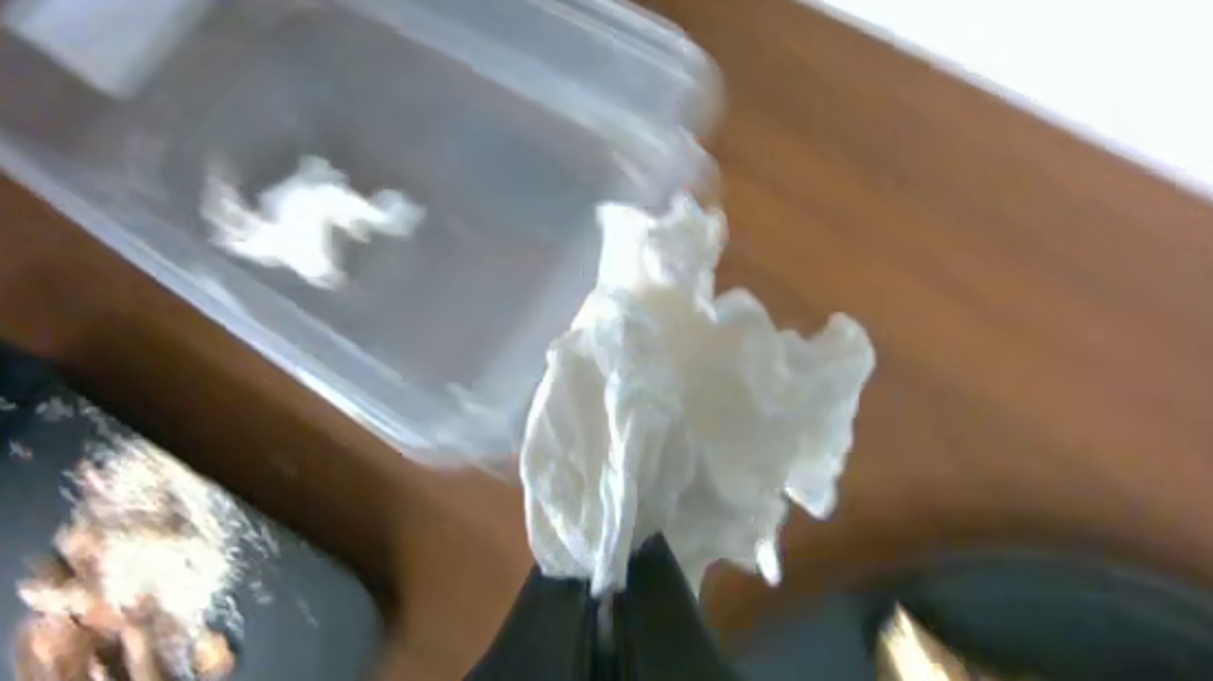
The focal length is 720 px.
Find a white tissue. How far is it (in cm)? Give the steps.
Position in the image: (277, 233)
Endpoints: (287, 266), (329, 165)
Size in pixels = sqrt((329 - 287)**2 + (266 - 165)**2) = 109 px
Physical size ~ 6.1 cm
Distance from the camera = focal length * physical size / size in pixels = 720 * 6.1 / 109 = 40.3 cm
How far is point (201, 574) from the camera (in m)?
0.326
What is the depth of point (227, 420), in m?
0.355
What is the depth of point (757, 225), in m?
0.363
